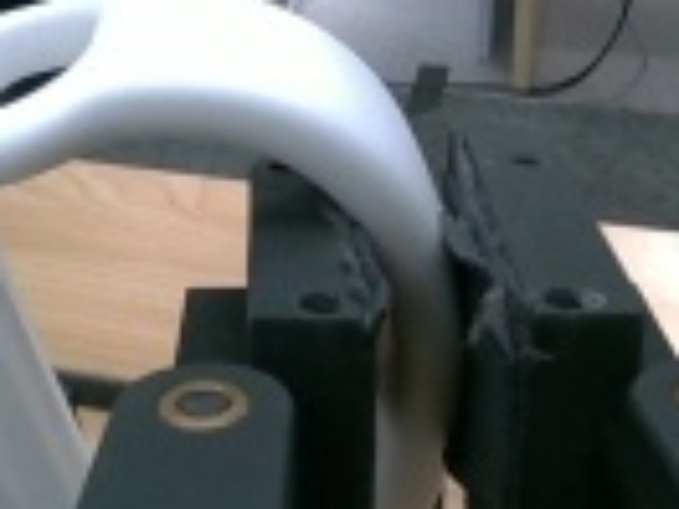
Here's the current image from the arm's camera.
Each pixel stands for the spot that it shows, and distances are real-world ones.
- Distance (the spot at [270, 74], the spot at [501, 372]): 2.9 centimeters
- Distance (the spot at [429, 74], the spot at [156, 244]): 136.8 centimeters
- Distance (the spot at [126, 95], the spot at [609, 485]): 4.5 centimeters
